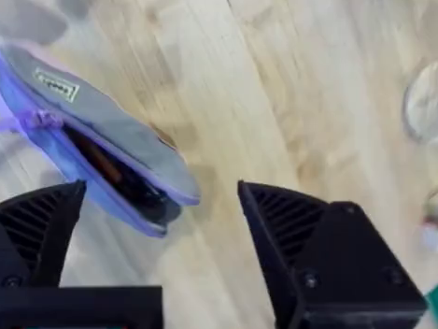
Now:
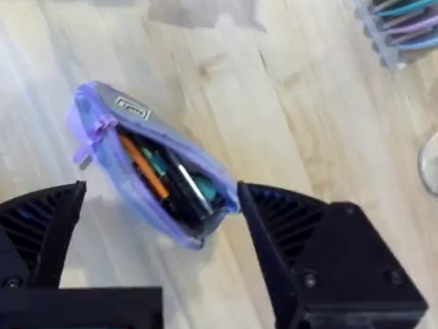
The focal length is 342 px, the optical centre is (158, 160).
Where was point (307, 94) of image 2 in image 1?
[281, 35]
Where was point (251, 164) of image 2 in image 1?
[217, 126]
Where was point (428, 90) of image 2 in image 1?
[420, 17]
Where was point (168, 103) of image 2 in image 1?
[112, 60]
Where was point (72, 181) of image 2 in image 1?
[5, 168]
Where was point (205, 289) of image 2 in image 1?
[173, 265]
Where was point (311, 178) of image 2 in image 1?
[285, 135]
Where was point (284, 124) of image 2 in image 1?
[253, 74]
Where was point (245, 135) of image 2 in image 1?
[208, 92]
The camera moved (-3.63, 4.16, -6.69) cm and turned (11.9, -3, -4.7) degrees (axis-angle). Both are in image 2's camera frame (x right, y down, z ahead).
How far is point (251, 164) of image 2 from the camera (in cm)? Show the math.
Match in image 1: (217, 126)
Lens distortion: small
With the camera's turn undone = (217, 126) rotated by (-11.9, 3, 4.7) degrees = (236, 203)
Parallax in y = 203 - 164 = 39 px
Pixels from centre = 203 - 160 = 43 px
Depth = (focal length * move down - pixels from centre * move ahead) / parallax = (342 * 4.16 - 43 * (-6.69)) / 39 = (1422.72 - (-287.67)) / 39 = 1710.39 / 39 = 43.9 cm
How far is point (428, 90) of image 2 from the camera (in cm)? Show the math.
Match in image 1: (420, 17)
Lens distortion: small
With the camera's turn undone = (420, 17) rotated by (-11.9, 3, 4.7) degrees = (441, 112)
Parallax in y = 112 - 90 = 22 px
Pixels from centre = 112 - 160 = -48 px
Depth = (focal length * move down - pixels from centre * move ahead) / parallax = (342 * 4.16 - (-48) * (-6.69)) / 22 = (1422.72 - 321.12) / 22 = 1101.6 / 22 = 50.1 cm
